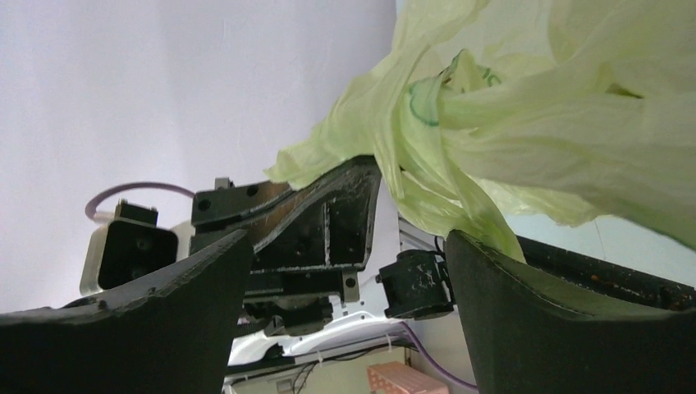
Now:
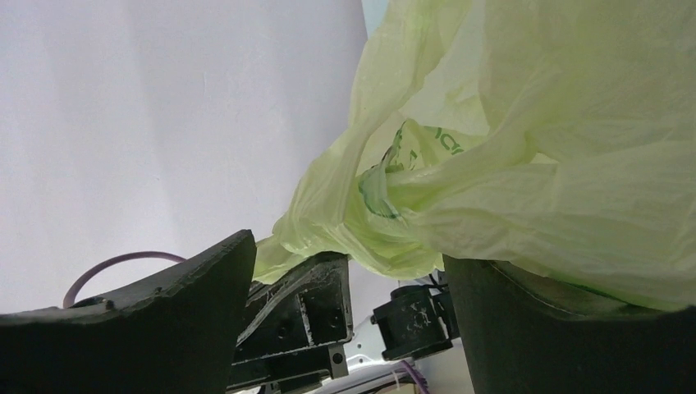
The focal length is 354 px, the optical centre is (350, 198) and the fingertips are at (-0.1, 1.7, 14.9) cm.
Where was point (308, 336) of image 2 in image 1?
[326, 254]
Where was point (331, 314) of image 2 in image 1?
[351, 239]
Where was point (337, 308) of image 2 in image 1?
[357, 232]
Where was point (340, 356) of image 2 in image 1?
[353, 281]
